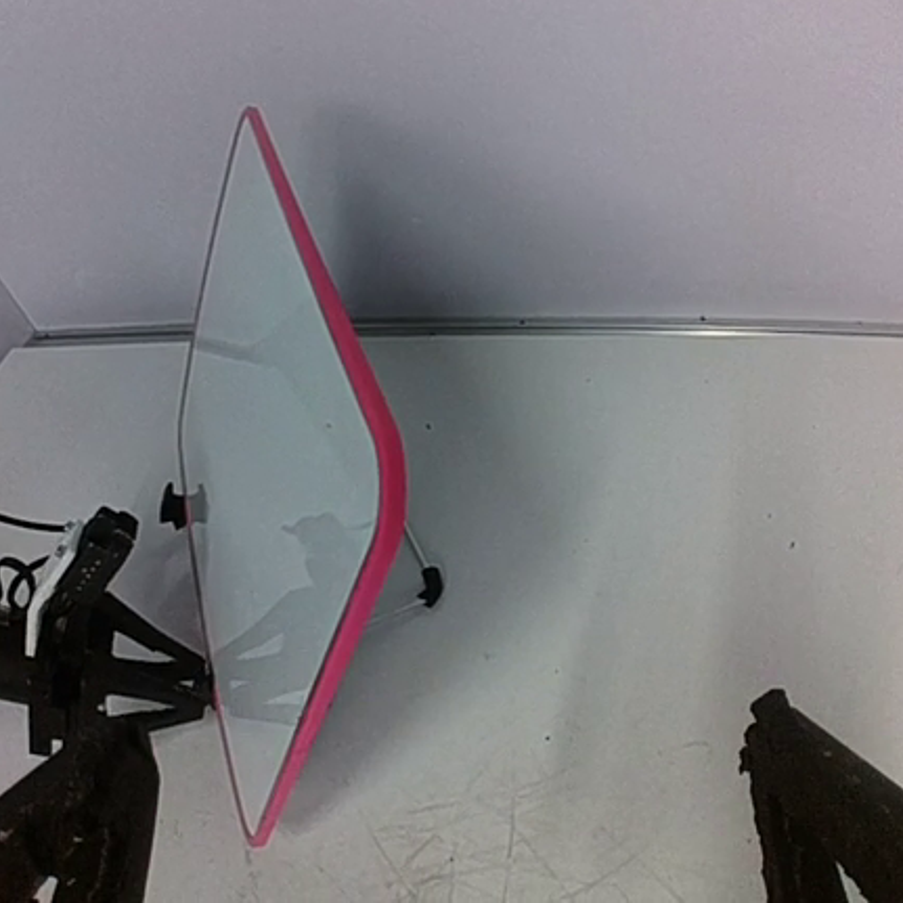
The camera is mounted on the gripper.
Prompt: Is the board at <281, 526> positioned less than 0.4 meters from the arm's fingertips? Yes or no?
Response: yes

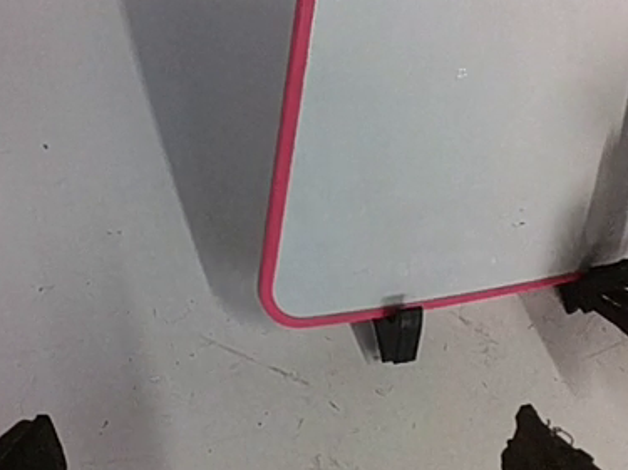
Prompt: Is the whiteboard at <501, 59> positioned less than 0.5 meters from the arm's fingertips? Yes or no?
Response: yes

